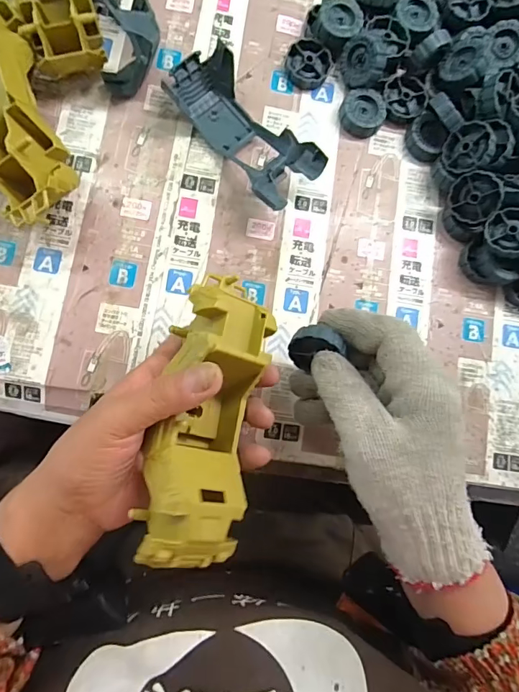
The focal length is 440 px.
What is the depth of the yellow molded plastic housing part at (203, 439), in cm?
26.7
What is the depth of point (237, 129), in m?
0.340
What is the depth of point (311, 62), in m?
0.370
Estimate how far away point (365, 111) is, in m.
0.370
